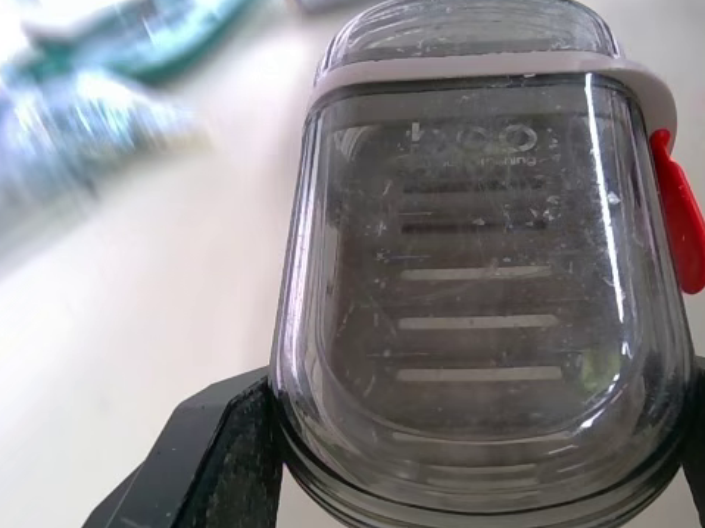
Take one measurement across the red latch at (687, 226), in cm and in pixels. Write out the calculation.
Physical span ≈ 3.0 cm
Endpoints: (669, 132), (700, 288)
Span in the image = √((700 - 669)² + (288 - 132)²) = 159 px
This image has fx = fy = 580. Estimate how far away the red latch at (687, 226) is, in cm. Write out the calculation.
Distance = focal length · physical span / span in the image = 580 · 3.0 / 159 = 10.9 cm
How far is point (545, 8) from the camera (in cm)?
11.4
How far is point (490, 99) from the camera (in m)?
0.098
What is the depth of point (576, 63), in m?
0.100
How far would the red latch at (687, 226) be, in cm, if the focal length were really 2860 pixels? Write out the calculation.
Distance = focal length · physical span / span in the image = 2860 · 3.0 / 159 = 54.0 cm
